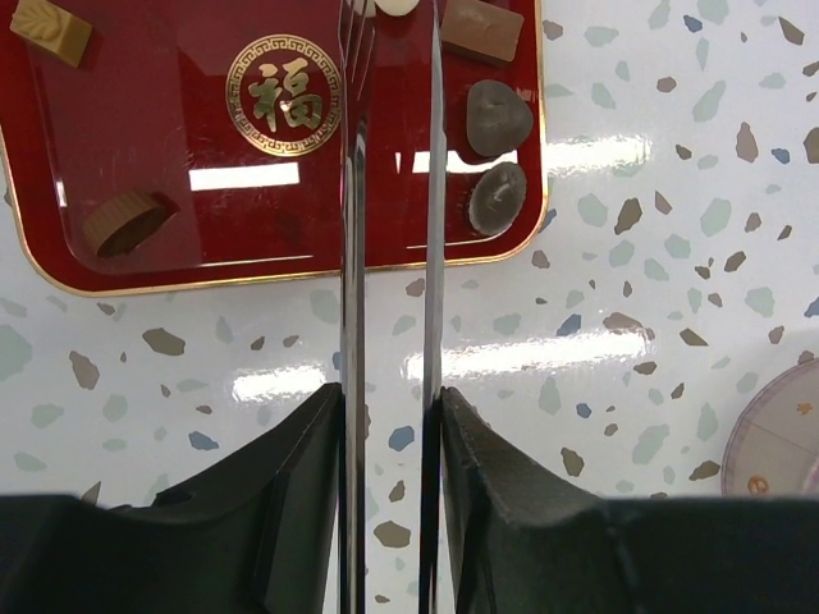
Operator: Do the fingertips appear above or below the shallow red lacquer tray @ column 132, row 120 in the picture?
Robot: Below
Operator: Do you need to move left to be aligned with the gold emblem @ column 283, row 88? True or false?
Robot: True
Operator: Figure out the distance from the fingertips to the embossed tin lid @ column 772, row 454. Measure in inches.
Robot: About 9.1 inches
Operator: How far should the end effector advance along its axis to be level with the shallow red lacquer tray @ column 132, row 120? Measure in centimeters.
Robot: About 14.1 centimeters
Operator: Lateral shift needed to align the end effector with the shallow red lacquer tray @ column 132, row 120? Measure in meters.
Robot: 0.125 meters to the left
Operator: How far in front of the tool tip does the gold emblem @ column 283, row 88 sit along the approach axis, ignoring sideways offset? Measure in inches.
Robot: About 6.1 inches
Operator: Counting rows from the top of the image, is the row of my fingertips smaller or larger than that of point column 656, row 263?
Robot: Larger
